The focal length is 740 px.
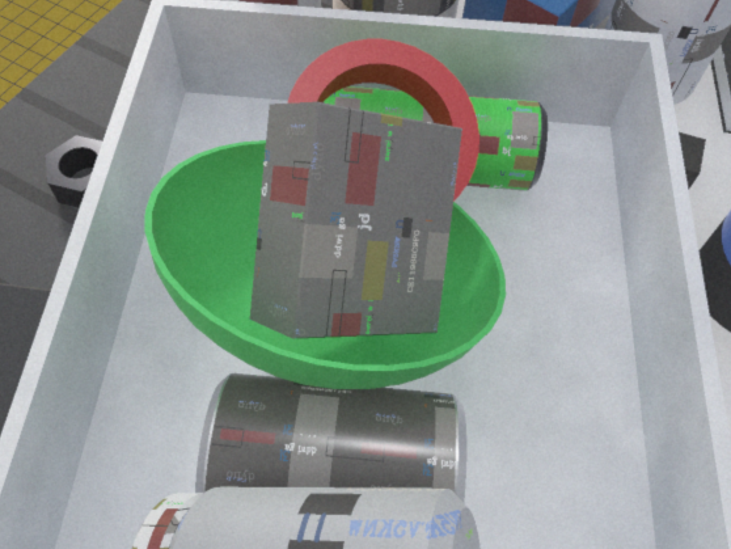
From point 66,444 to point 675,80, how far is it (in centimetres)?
41.8

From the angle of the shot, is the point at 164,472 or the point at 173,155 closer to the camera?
the point at 164,472

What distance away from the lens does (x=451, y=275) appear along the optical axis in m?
0.396

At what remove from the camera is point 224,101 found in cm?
49.2

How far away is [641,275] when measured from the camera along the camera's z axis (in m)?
0.408

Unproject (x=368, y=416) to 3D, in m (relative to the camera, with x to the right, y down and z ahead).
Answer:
(0.001, 0.059, 0.309)

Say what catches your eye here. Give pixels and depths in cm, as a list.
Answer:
- box (353, 222): 31.2 cm

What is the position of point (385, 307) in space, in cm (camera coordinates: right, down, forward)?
(0.9, 1.5, 33.1)

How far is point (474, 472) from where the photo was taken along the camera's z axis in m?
0.371

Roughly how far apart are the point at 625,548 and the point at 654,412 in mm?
68

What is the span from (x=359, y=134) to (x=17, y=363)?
0.227m

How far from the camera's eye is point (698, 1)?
0.423m

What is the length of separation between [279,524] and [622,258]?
11.07 inches

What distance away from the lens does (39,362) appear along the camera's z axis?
1.038 ft

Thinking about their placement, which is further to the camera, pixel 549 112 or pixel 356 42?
pixel 549 112

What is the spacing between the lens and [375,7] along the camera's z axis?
0.472m

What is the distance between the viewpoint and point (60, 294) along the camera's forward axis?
0.333 meters

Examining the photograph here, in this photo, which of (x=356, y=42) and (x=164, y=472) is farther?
(x=356, y=42)
